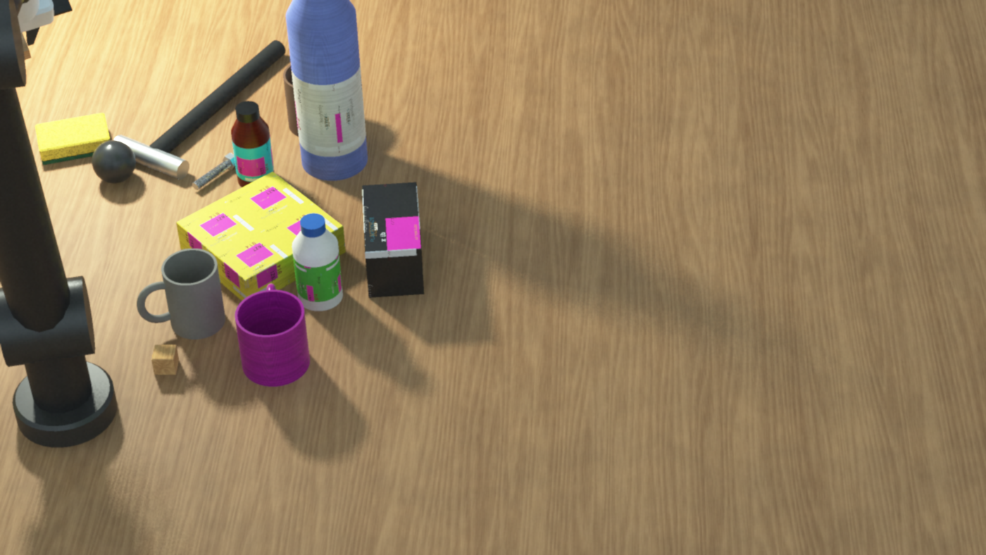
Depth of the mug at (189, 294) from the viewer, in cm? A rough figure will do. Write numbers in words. Two hundred twenty-five centimetres
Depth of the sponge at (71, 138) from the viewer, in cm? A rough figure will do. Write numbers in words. Two hundred fifty-six centimetres
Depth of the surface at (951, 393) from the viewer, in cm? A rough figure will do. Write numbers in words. Two hundred twenty-one centimetres
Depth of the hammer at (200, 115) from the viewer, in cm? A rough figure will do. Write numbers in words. Two hundred sixty centimetres
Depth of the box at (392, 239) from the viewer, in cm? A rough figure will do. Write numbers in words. Two hundred thirty-two centimetres
